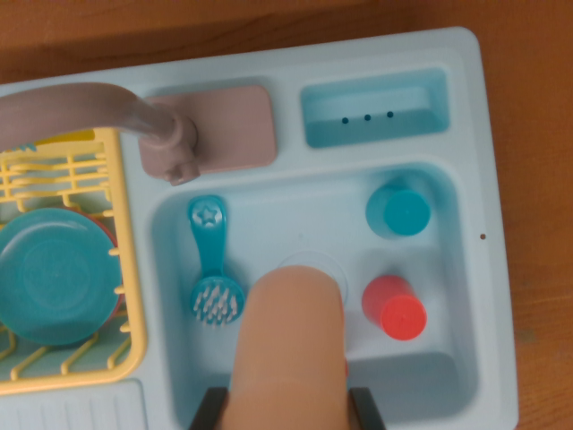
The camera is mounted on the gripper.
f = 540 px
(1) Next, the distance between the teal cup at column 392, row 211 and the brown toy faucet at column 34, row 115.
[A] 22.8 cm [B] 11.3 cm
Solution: A
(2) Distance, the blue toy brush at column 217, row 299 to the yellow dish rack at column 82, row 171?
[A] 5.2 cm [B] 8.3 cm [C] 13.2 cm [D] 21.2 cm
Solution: C
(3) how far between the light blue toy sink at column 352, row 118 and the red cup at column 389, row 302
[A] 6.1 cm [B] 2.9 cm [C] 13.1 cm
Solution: C
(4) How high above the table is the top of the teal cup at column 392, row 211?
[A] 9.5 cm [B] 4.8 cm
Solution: A
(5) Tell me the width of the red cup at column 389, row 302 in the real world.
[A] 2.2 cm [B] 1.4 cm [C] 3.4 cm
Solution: C
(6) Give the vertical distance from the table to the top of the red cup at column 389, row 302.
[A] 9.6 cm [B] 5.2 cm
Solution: A
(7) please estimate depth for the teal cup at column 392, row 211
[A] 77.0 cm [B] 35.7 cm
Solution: B
